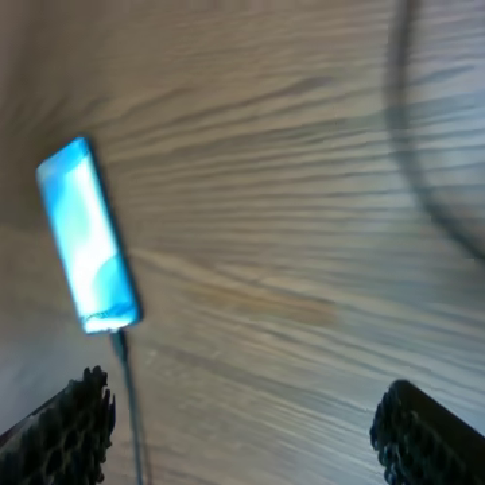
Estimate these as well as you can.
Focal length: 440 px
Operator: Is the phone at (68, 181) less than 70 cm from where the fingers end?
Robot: yes
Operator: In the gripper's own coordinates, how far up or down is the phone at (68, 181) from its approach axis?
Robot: down by 3.7 cm
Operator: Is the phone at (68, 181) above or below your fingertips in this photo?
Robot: above
